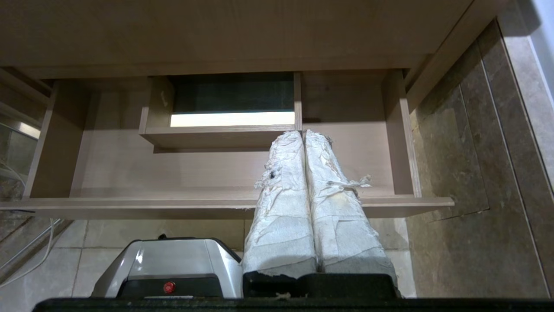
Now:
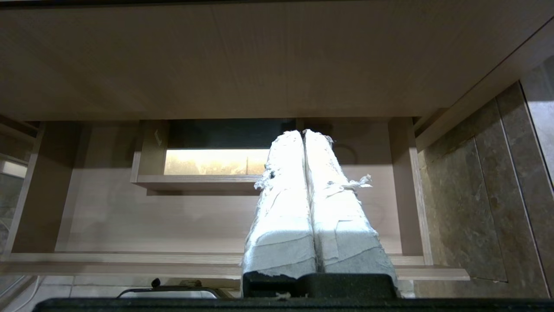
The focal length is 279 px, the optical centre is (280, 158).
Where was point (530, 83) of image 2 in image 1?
[506, 21]
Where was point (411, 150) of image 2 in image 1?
[402, 104]
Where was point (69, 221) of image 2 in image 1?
[81, 177]
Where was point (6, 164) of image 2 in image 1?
[21, 124]
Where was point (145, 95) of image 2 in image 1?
[154, 40]
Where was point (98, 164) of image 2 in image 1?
[107, 125]
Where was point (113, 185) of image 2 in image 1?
[121, 144]
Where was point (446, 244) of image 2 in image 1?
[437, 192]
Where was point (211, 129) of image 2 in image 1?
[213, 94]
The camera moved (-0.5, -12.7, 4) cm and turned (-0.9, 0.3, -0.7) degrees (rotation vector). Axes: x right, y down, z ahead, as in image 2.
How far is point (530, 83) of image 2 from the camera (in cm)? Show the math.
Same point in image 1: (506, 21)
Lens distortion: small
Without the rotation = (506, 21) rotated by (0.9, -0.3, 0.7) degrees = (507, 19)
Shift in y = 19 - 83 = -64 px
Pixels from centre = 19 - 158 = -139 px
Depth = (focal length * move down - pixels from centre * move ahead) / shift = (279 * (-12.7) - (-139) * 4) / (-64) = (-3543.3 - (-556)) / (-64) = -2987.3 / (-64) = 46.7 cm
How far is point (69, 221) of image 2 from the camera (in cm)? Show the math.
Same point in image 1: (81, 177)
Lens distortion: small
Without the rotation = (81, 177) rotated by (0.9, -0.3, 0.7) degrees = (79, 170)
Shift in y = 170 - 221 = -51 px
Pixels from centre = 170 - 158 = 12 px
Depth = (focal length * move down - pixels from centre * move ahead) / shift = (279 * (-12.7) - 12 * 4) / (-51) = (-3543.3 - 48) / (-51) = -3591.3 / (-51) = 70.4 cm
